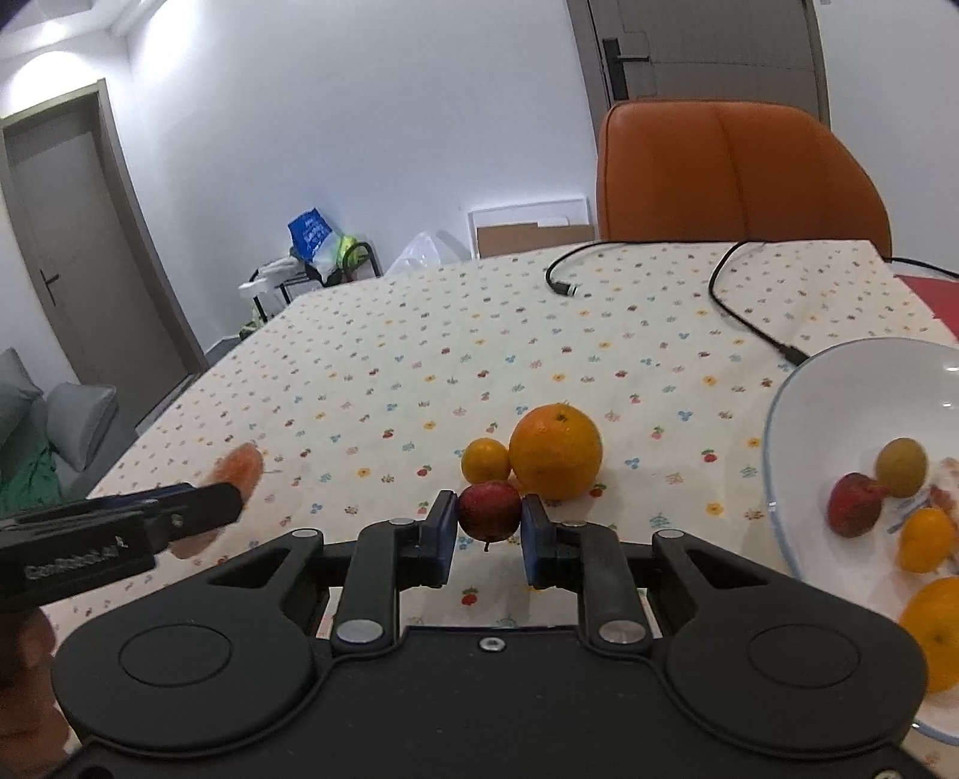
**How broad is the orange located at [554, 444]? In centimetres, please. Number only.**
3.9

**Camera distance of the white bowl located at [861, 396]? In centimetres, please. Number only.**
16.1

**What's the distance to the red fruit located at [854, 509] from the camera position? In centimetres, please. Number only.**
12.2

